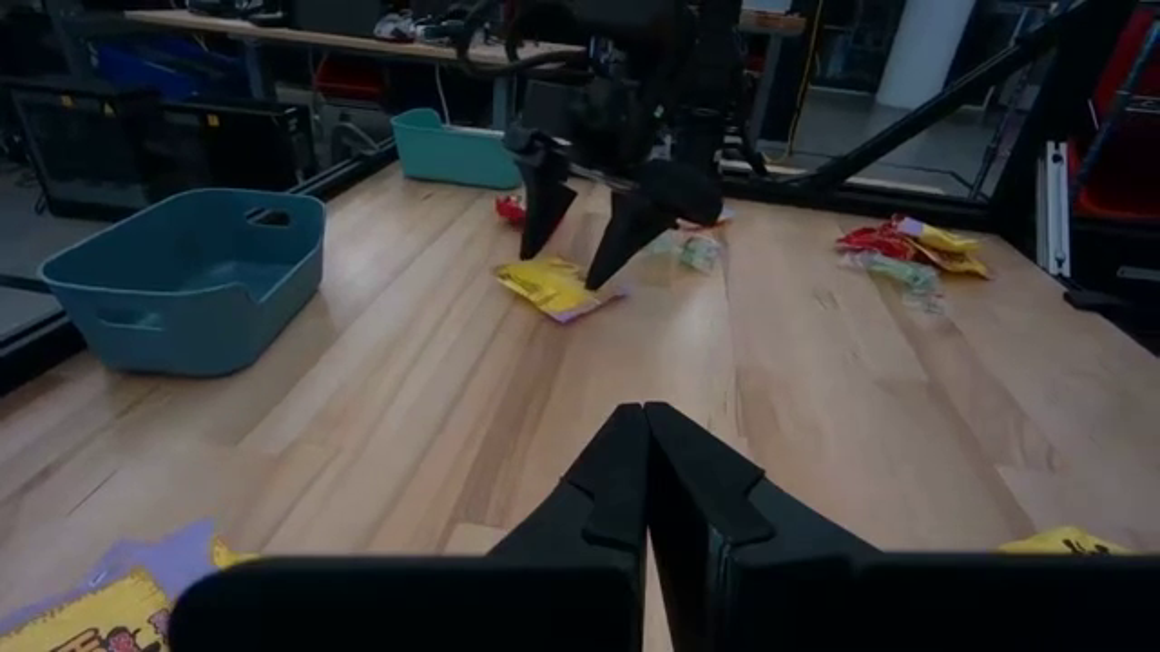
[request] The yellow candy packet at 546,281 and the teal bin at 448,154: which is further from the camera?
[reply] the teal bin
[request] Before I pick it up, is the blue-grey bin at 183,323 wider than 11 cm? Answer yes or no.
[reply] yes
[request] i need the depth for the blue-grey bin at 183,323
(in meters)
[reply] 0.302 m
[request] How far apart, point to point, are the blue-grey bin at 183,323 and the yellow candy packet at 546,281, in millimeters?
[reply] 235 mm
